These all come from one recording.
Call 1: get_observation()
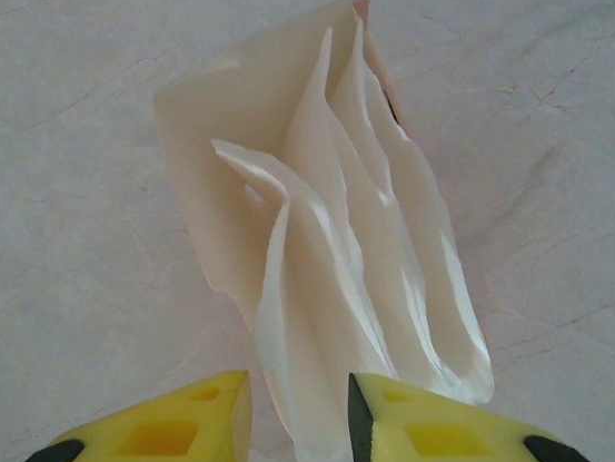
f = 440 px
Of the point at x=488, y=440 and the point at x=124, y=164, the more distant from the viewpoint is the point at x=124, y=164.
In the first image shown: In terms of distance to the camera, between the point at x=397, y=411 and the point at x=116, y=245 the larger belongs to the point at x=116, y=245.
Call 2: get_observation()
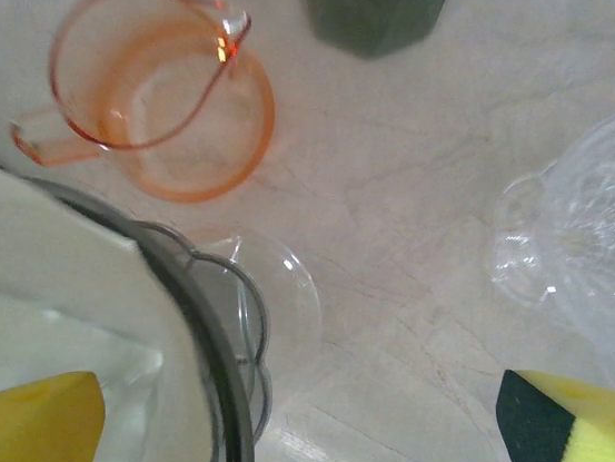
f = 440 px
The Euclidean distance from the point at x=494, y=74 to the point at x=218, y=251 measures 195 millimetres.
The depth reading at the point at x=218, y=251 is 265 millimetres.
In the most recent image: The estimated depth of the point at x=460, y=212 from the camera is 257 millimetres.
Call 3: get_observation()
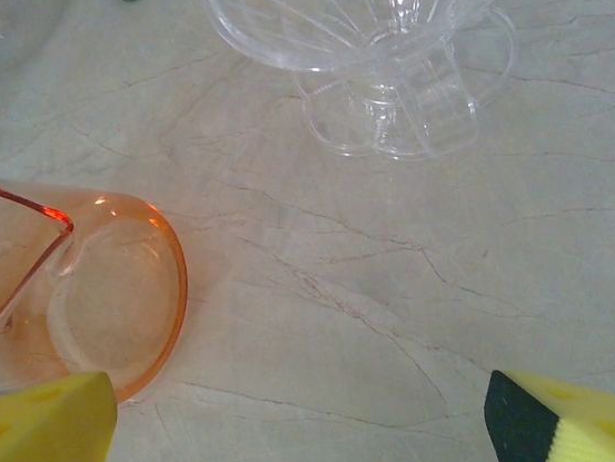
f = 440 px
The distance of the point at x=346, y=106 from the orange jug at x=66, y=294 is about 179 millimetres.
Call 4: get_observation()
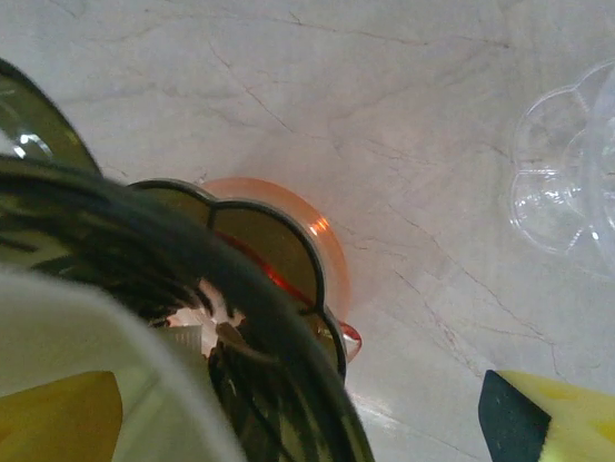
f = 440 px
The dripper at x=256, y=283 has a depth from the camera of 54 millimetres.
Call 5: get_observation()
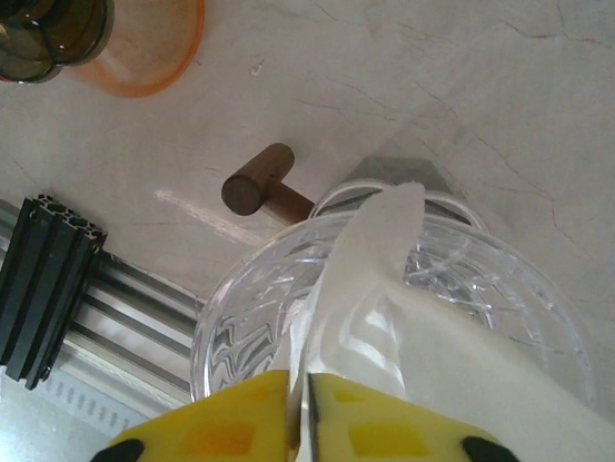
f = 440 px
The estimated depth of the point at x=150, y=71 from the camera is 280 millimetres.
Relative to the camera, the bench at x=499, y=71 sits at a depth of 242 millimetres.
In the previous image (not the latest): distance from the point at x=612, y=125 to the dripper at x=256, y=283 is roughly 214 millimetres
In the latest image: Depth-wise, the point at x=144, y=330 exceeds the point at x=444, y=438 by 272 millimetres.
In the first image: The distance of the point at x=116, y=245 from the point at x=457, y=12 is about 196 millimetres.
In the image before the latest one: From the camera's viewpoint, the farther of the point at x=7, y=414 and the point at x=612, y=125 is the point at x=612, y=125.
